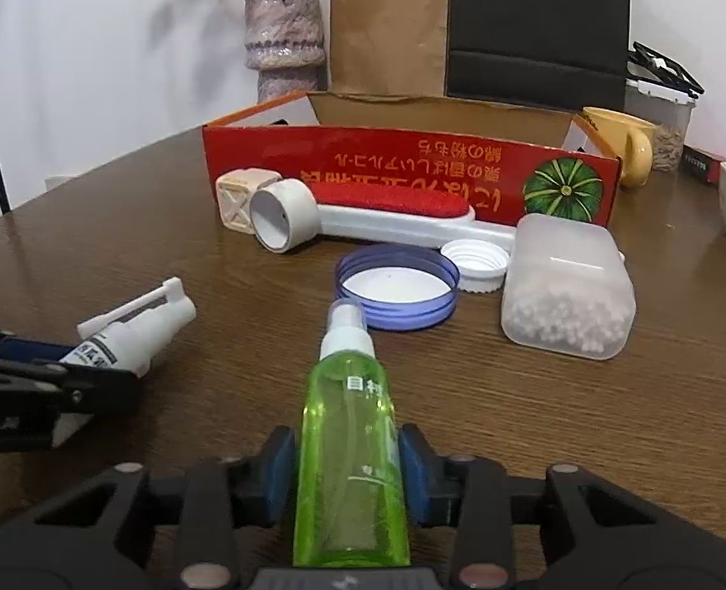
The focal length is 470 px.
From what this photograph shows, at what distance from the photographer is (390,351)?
0.726ft

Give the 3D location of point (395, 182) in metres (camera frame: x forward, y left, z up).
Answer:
(0.342, -0.024, 0.083)

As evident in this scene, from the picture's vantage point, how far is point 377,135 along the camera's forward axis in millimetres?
325

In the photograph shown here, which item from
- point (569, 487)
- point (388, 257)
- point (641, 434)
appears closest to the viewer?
point (569, 487)

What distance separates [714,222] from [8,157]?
1.789 meters

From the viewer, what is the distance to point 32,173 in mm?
1196

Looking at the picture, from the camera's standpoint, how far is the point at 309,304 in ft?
0.837

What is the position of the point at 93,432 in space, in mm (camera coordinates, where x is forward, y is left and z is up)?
(172, 115, -57)

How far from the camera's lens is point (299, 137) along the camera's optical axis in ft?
1.119

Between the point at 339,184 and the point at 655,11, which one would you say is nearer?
the point at 339,184

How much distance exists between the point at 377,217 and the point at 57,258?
0.255 metres

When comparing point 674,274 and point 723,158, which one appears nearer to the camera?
point 674,274

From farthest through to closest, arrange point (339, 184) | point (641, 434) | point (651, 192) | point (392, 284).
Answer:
point (651, 192) → point (339, 184) → point (392, 284) → point (641, 434)

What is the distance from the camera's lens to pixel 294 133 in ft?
1.117

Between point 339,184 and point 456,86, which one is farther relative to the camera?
point 456,86

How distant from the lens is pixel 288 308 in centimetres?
25.2

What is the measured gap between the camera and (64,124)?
1.052m

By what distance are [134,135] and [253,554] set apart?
1110mm

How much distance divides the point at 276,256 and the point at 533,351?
0.561 feet

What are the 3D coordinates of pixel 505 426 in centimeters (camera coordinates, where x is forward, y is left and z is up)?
(17.9, -5.7, -5.2)

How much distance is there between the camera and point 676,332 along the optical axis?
0.762ft

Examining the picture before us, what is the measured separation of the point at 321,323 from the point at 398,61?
56.5 centimetres

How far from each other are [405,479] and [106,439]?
0.132 m
